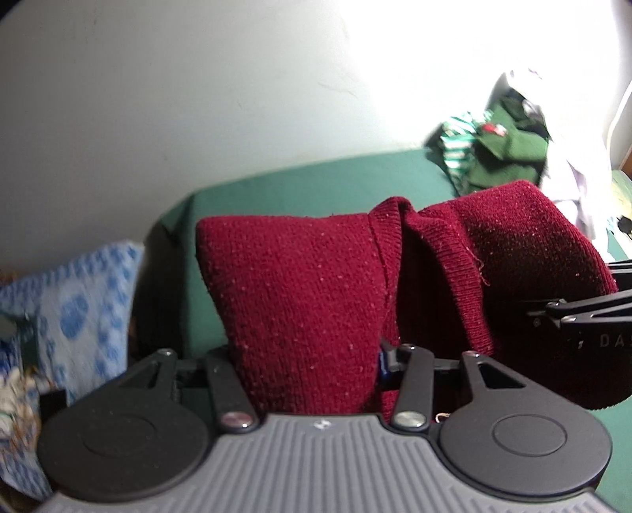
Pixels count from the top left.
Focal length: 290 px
The 3D distance between the spot at (238, 330) and the spot at (519, 87) comes to 0.602 m.
The 3D distance between the spot at (284, 118) and the spot at (85, 277) comes to 0.486 m.
The 3D distance between the spot at (295, 137) and the spot at (313, 151) comes to 0.043 m.
In camera coordinates, the spot at (295, 137) has a depth of 0.444 m.
Between the spot at (313, 151) and the spot at (284, 118), the one more in the foreground is the spot at (284, 118).
The spot at (224, 207) is at a depth of 0.502 m.
